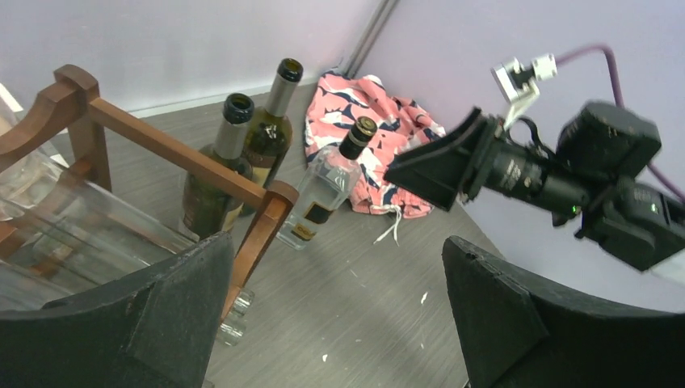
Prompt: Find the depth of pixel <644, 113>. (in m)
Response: approximately 0.592 m

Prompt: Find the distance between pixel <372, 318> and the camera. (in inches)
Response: approximately 23.3 in

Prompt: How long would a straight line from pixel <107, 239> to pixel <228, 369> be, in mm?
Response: approximately 240 mm

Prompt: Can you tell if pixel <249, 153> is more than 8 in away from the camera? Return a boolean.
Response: true

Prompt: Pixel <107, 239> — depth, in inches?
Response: approximately 13.2 in

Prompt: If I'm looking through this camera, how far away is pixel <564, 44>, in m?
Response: approximately 0.636 m

